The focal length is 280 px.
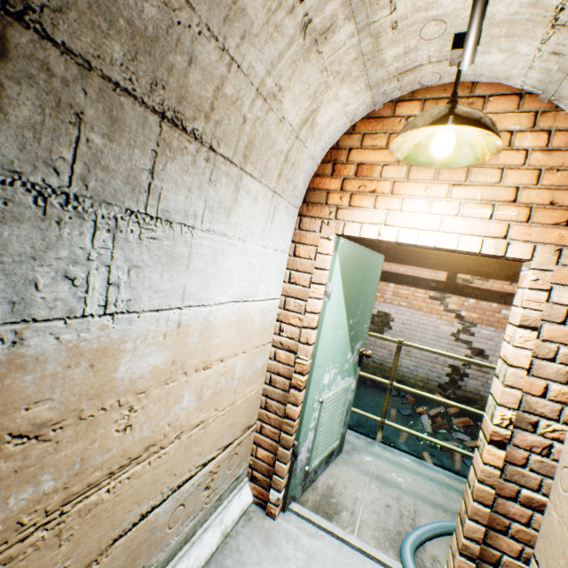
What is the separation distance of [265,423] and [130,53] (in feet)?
7.22

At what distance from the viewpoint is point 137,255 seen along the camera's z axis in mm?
978

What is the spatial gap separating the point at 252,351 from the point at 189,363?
602 mm

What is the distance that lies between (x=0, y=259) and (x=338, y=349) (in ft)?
6.98

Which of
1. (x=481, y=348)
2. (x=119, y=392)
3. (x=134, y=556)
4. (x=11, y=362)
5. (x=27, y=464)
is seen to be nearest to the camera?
(x=11, y=362)

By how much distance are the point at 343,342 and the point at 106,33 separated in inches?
89.5

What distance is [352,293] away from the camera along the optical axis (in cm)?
238

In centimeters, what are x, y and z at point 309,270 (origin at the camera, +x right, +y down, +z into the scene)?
(18, -10, 201)

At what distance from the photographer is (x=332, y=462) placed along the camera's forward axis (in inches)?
112

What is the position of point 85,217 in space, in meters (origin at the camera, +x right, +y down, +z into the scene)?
(-0.56, -0.19, 0.81)

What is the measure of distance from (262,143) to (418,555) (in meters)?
2.92

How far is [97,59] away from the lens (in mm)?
733

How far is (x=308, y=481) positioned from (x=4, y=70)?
2916 mm

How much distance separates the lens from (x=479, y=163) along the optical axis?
1437 millimetres

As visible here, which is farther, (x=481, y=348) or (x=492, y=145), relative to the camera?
(x=481, y=348)

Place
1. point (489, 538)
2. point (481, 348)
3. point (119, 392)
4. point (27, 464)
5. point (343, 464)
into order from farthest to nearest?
1. point (481, 348)
2. point (343, 464)
3. point (489, 538)
4. point (119, 392)
5. point (27, 464)

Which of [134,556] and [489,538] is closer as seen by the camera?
[134,556]

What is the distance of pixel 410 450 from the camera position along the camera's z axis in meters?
4.81

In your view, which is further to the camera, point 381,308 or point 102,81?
point 381,308

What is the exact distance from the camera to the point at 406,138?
58.1 inches

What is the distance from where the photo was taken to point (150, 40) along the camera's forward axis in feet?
2.69

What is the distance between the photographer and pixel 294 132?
5.17 ft

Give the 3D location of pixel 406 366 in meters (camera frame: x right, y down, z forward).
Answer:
(2.66, 1.78, 6.14)
